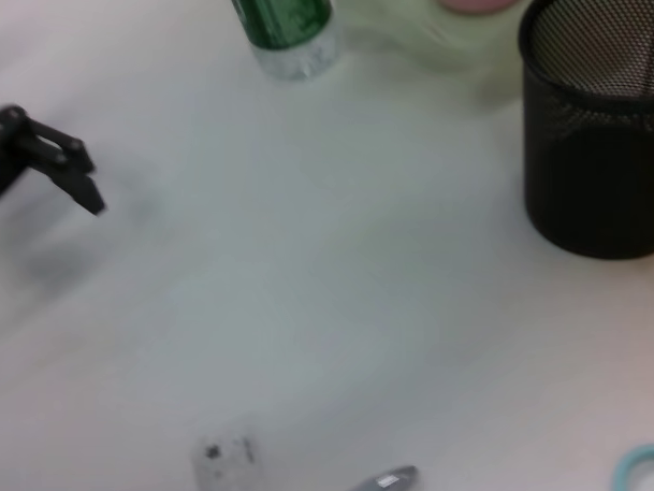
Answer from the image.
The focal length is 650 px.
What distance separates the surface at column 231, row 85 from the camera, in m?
0.456 meters.
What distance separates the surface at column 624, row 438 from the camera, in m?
0.262 meters.
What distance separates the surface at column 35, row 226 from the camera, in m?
0.425 meters.
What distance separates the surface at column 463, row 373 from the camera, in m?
0.294 meters.
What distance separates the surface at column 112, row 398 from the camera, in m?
0.335 meters.
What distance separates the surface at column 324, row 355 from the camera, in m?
0.317 meters.
